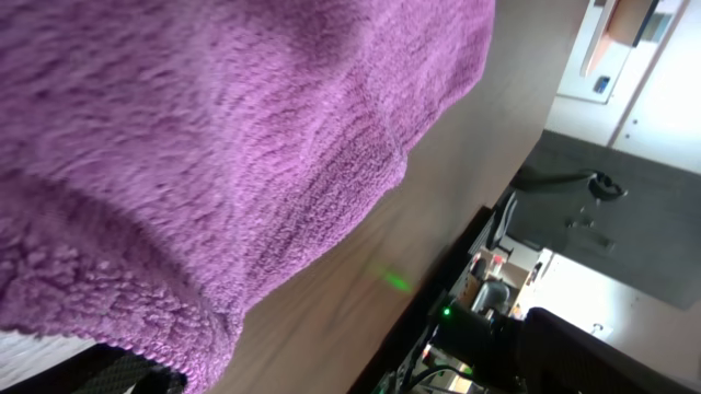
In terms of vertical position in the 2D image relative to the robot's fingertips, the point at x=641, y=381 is further down.
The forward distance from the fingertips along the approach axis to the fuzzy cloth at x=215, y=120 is 4 cm.
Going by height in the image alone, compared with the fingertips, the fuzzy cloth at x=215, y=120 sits higher.
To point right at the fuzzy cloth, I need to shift 4 cm left and 5 cm up.
